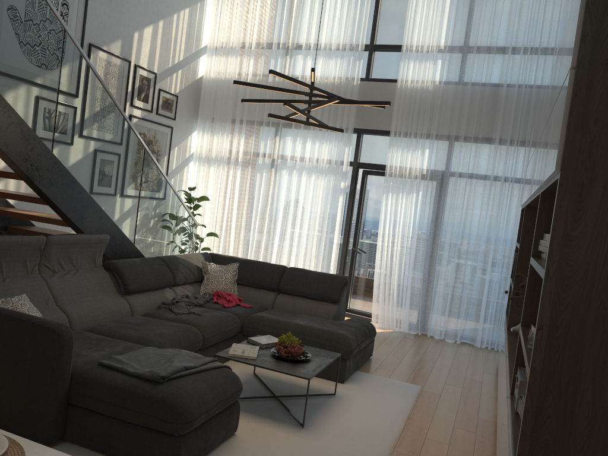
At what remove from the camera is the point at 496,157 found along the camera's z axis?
20.2 ft

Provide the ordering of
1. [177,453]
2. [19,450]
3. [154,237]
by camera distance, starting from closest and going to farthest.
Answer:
[19,450] < [177,453] < [154,237]

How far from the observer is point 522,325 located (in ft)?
9.65

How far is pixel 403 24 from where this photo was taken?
6800mm

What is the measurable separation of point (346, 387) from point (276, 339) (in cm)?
72

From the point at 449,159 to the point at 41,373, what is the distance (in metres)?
4.97

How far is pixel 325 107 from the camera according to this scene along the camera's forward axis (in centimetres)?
685

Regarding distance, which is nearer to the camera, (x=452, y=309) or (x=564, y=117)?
(x=564, y=117)

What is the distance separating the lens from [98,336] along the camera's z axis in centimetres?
344

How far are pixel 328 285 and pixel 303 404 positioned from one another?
1.57 m

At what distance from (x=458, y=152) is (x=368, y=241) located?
1.69m

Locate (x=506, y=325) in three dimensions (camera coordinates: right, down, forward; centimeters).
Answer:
(198, 95, 516)

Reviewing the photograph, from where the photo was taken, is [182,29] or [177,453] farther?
[182,29]

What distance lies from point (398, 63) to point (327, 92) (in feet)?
11.2

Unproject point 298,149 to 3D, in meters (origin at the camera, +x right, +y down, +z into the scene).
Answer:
(-0.07, -1.03, 6.97)

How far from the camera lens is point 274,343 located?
13.0 ft

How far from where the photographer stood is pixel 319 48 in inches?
273

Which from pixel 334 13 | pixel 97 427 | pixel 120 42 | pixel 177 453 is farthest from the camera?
pixel 334 13

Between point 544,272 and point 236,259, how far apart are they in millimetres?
3981

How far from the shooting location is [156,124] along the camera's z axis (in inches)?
266

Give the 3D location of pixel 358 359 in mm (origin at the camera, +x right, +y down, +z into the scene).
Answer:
(491, 1175, 4706)

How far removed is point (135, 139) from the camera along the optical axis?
471 cm

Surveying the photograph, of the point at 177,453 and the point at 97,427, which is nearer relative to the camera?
the point at 177,453
